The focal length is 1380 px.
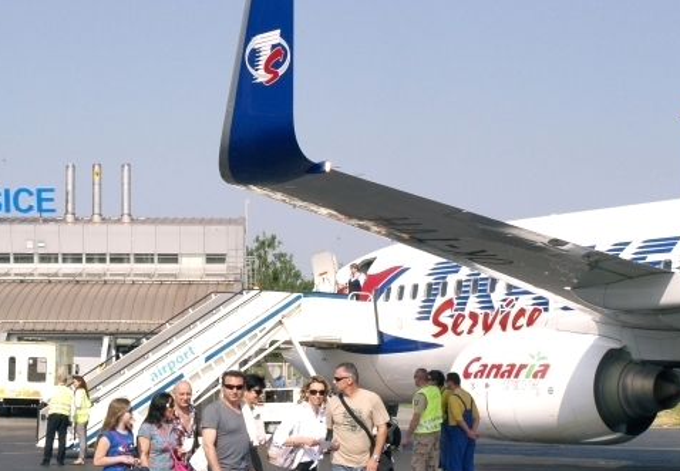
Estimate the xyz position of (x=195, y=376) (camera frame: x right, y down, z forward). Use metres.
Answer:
(-2.84, 2.77, 27.00)

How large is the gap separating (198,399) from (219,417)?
51.7 feet

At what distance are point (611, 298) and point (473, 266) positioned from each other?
5.84 feet

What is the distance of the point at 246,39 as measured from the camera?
11.6 metres

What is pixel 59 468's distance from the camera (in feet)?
73.8

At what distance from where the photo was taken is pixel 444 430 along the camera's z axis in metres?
16.2

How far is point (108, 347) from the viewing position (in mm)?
54481

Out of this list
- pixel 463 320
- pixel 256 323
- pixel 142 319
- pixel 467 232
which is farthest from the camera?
pixel 142 319

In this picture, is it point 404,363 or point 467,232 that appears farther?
point 404,363

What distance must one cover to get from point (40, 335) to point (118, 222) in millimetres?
11159

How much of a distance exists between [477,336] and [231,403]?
11170 millimetres

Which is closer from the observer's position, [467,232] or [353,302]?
[467,232]

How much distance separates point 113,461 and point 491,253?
6.30 meters

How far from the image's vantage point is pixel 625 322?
688 inches

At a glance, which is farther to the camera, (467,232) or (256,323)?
(256,323)

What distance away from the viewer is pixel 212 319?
28559 mm

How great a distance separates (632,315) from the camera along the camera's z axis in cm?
1699

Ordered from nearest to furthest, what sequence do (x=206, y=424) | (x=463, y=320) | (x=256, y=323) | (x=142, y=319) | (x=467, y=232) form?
(x=206, y=424)
(x=467, y=232)
(x=463, y=320)
(x=256, y=323)
(x=142, y=319)

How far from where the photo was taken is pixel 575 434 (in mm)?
16896

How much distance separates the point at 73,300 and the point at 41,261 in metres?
8.20

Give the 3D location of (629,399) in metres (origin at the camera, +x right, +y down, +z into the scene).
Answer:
(3.48, 1.97, 16.60)

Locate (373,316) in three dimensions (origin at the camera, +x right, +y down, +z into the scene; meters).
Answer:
(0.57, 1.39, 23.66)

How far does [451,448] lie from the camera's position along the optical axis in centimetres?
1635
